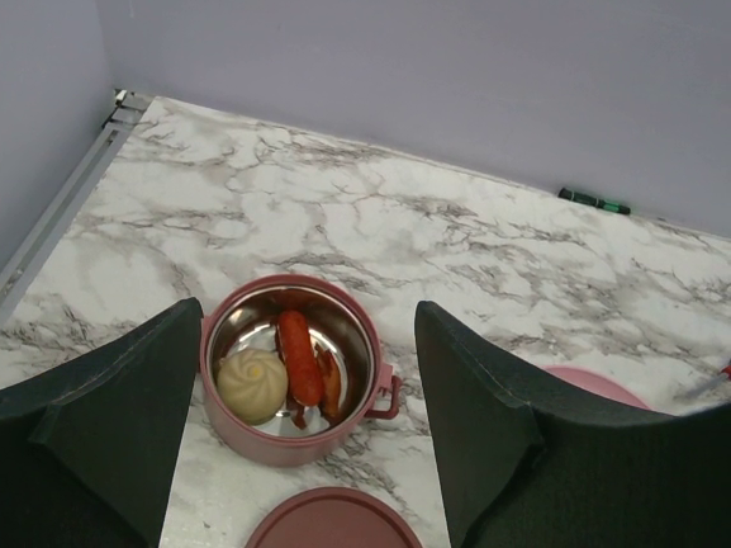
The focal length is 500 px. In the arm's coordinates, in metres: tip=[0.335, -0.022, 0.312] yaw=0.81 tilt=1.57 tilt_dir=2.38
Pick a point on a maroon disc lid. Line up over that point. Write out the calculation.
Maroon disc lid: at (327, 516)
Where the gripper would land: (245, 521)
Gap right in the image ~ 0.062 m
Gap up in the image ~ 0.005 m
Image right, in the arm's axes = (cos(yaw), sin(yaw)) = (cos(0.81), sin(0.81)) = (0.689, 0.724)
Image up, in the arm's axes = (-sin(yaw), cos(yaw)) = (-0.724, 0.689)
Move = gap right * image right + gap up * image up = 0.062 * (0.689, 0.724) + 0.005 * (-0.724, 0.689) = (0.039, 0.048) m
Target = tip + move = (0.335, -0.022) + (0.039, 0.048) = (0.374, 0.026) m
Distance to move = sqrt(0.039**2 + 0.048**2) = 0.062 m
Lined up already (within 0.02 m)? 0.062 >= 0.02, so no
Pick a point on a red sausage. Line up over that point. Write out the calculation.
Red sausage: at (293, 326)
Where the gripper would land: (245, 521)
Gap right in the image ~ 0.025 m
Gap up in the image ~ 0.151 m
Image right, in the arm's axes = (cos(yaw), sin(yaw)) = (cos(0.81), sin(0.81)) = (0.689, 0.724)
Image up, in the arm's axes = (-sin(yaw), cos(yaw)) = (-0.724, 0.689)
Move = gap right * image right + gap up * image up = 0.025 * (0.689, 0.724) + 0.151 * (-0.724, 0.689) = (-0.092, 0.122) m
Target = tip + move = (0.335, -0.022) + (-0.092, 0.122) = (0.243, 0.100) m
Distance to move = sqrt((-0.092)**2 + 0.122**2) = 0.153 m
Lined up already (within 0.02 m)? 0.153 >= 0.02, so no
